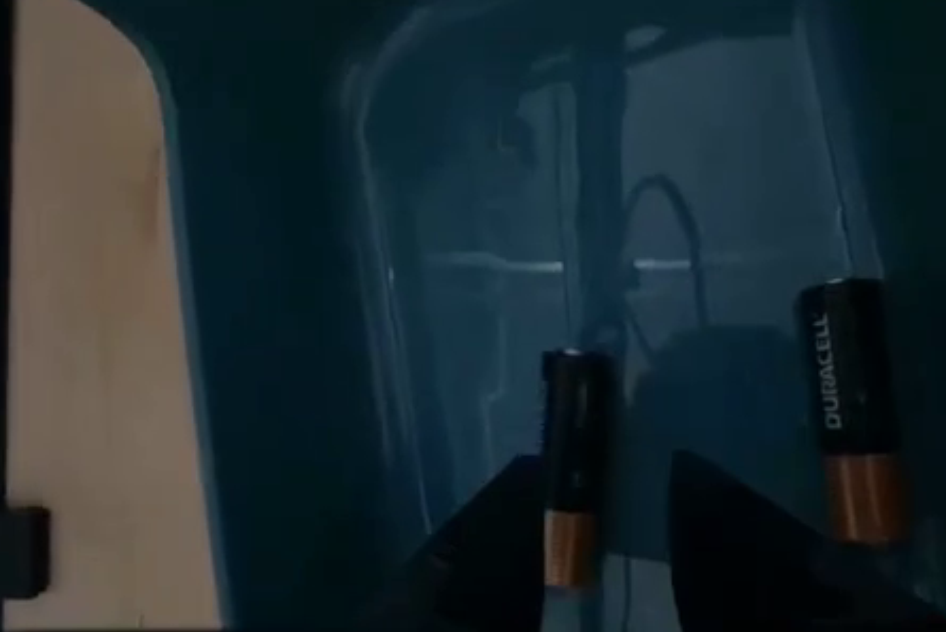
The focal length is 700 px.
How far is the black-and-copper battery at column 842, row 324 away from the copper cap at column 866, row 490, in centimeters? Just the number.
3.2
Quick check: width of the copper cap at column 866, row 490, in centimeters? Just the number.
1.3
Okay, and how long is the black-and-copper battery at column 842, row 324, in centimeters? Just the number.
5.0
